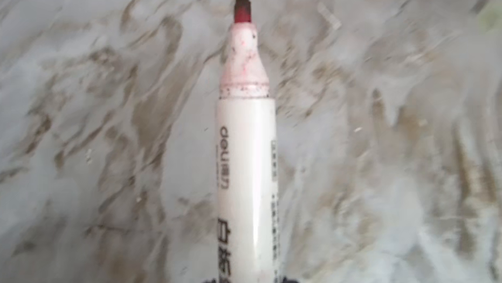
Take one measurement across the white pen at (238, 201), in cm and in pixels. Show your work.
True size ≈ 1.4 cm
Edges: (217, 202), (277, 200)
Apparent size = √((277 − 217)² + (202 − 200)²) = 60 px
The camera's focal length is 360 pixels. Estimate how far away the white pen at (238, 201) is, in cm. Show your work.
Distance from the camera = focal length × true size ÷ apparent size = 360 × 1.4 ÷ 60 = 8.4 cm
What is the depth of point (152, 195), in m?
0.155
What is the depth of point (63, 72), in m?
0.165
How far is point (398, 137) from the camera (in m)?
0.193
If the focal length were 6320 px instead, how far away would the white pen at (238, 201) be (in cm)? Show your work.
Distance from the camera = focal length × true size ÷ apparent size = 6320 × 1.4 ÷ 60 = 147.5 cm
